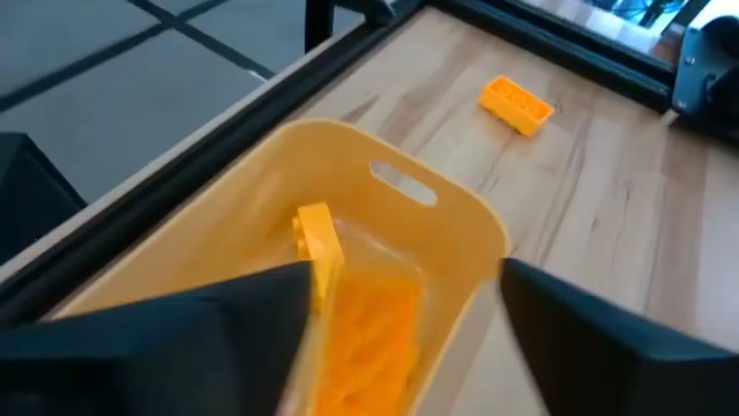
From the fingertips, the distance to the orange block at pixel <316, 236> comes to 0.129 m.
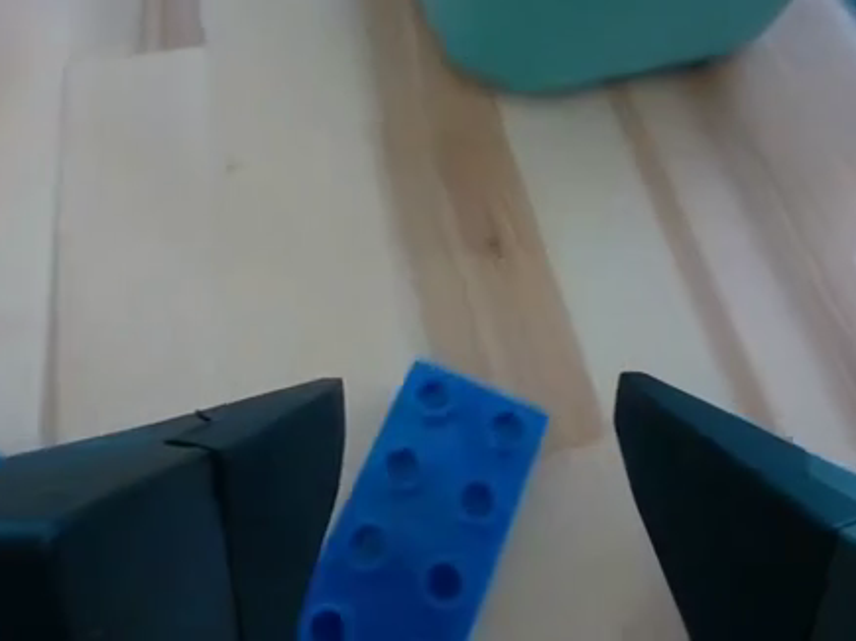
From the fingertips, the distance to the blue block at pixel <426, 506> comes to 0.033 m.
